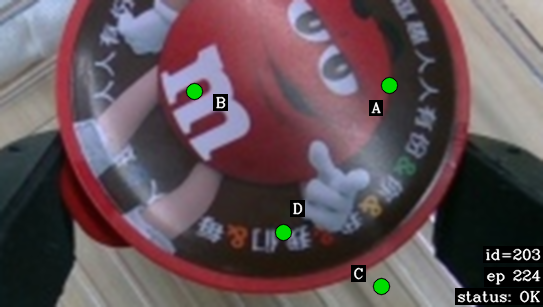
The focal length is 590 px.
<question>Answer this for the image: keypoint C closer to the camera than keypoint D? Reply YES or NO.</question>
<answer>NO</answer>
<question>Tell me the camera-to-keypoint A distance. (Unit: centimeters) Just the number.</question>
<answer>8.0</answer>
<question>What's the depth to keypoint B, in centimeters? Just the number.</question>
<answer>7.7</answer>
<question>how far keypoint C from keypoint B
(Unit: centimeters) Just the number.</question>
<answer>11.0</answer>
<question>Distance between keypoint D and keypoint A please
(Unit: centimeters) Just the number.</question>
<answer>2.4</answer>
